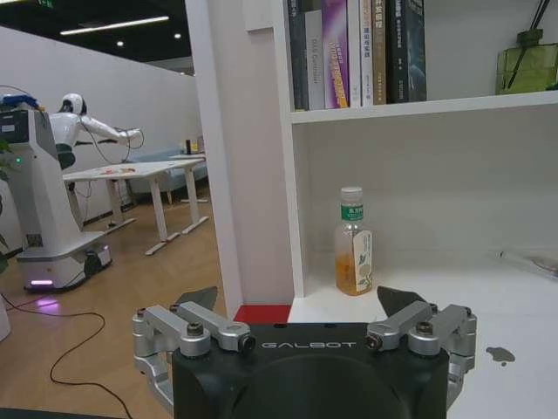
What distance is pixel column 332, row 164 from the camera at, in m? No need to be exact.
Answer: 0.80 m
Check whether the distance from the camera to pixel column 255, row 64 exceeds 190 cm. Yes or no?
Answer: No
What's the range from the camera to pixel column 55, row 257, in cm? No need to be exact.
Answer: 235 cm
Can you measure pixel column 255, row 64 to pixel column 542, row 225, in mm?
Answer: 735 mm
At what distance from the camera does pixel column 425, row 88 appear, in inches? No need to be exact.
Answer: 28 in
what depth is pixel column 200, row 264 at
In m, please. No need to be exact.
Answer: 2.74 m
